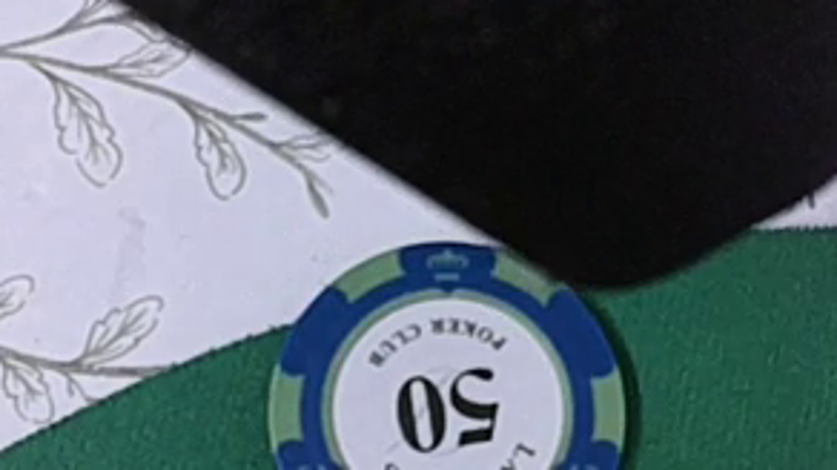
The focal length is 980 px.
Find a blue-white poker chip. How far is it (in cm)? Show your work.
Pixel: (448, 385)
Opposite edges: (270, 434), (618, 364)
Size in pixels = sqrt((618 - 270)^2 + (434 - 364)^2) = 355 px
Real size ≈ 4.0 cm
Depth = focal length * real size / size in pixels = 980 * 4.0 / 355 = 11.0 cm
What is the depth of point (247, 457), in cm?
10.7
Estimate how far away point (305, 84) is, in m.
0.035
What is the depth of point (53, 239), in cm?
11.3
